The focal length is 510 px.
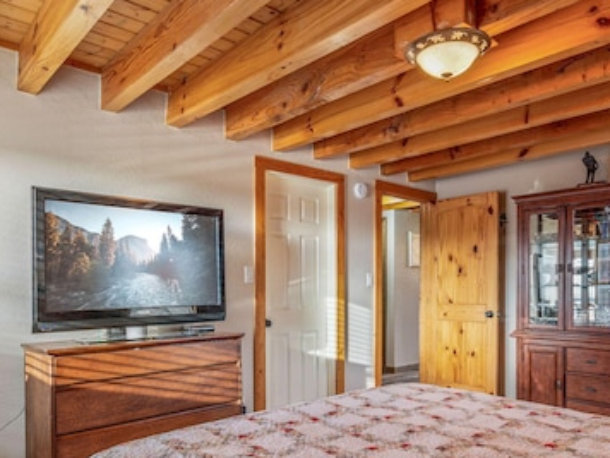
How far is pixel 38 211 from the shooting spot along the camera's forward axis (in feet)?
9.21

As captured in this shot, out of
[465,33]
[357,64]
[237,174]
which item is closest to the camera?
[465,33]

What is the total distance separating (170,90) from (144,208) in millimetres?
806

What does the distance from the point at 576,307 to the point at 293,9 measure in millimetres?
2898

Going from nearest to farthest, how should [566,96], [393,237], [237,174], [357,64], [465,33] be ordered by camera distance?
[465,33] < [357,64] < [566,96] < [237,174] < [393,237]

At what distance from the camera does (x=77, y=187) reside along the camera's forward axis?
3053 mm

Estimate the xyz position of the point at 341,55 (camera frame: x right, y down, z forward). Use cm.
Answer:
(20, -88, 275)

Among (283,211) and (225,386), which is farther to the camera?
(283,211)

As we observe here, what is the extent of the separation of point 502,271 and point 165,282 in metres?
2.97

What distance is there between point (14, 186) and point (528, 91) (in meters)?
2.83

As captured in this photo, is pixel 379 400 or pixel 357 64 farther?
pixel 357 64

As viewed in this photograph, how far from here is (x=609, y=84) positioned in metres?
2.96

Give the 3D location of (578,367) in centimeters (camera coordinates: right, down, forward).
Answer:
(200, 102, 358)

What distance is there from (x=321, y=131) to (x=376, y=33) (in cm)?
102

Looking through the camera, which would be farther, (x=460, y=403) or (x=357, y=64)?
(x=357, y=64)

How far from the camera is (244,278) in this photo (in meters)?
3.74

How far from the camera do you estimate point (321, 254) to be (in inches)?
173

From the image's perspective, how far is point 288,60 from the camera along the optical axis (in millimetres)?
2448

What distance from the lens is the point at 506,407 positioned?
1974 mm

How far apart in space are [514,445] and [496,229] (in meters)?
3.20

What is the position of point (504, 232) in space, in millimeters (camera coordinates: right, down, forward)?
(1818, 45, 4609)

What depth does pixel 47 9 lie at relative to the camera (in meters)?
2.44

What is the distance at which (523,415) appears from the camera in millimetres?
1837
